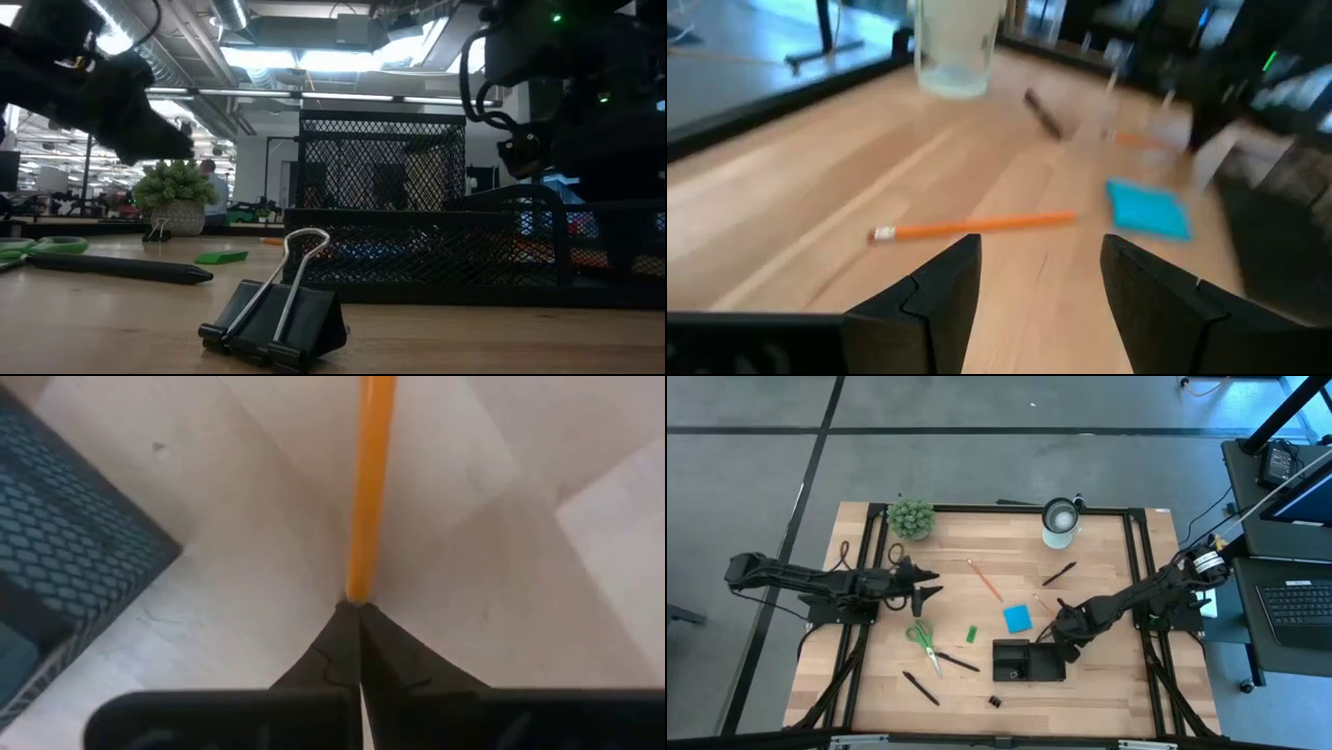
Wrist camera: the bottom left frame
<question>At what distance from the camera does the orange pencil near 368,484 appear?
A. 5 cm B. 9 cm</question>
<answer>B. 9 cm</answer>
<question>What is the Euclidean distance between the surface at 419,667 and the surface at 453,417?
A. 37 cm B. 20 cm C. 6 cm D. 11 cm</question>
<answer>C. 6 cm</answer>
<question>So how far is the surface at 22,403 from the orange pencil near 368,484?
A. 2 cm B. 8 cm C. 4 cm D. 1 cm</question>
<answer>B. 8 cm</answer>
